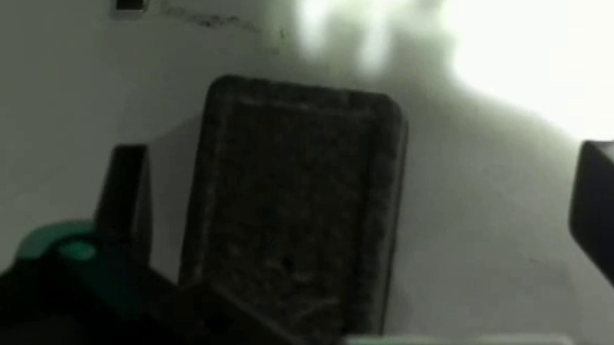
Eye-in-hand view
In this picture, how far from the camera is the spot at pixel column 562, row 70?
224mm

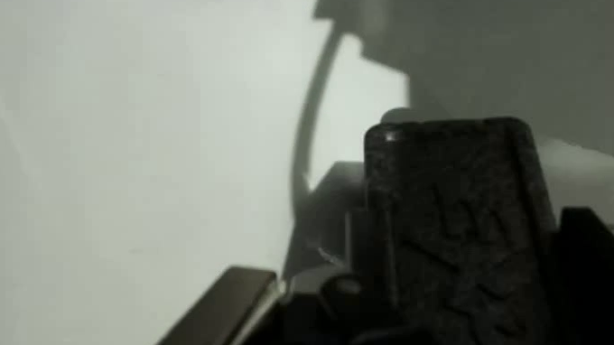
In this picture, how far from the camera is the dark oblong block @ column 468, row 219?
154mm

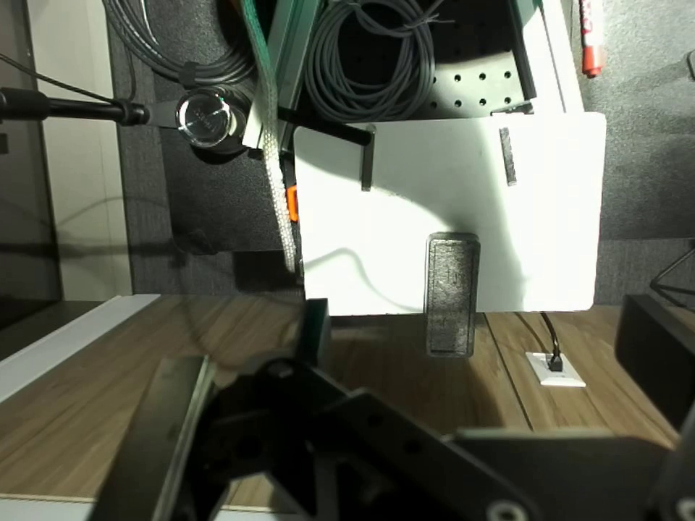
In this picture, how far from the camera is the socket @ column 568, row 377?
1055mm

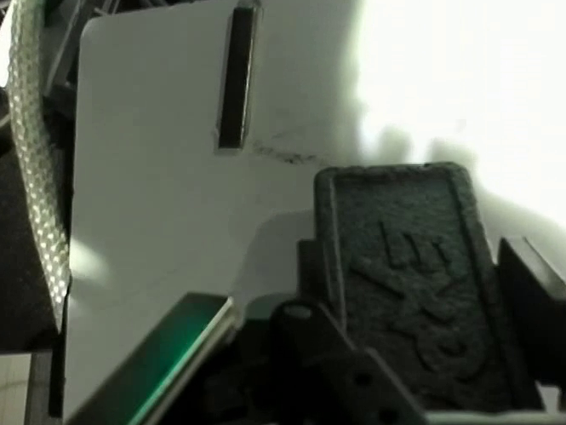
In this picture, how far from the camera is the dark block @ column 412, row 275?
142mm

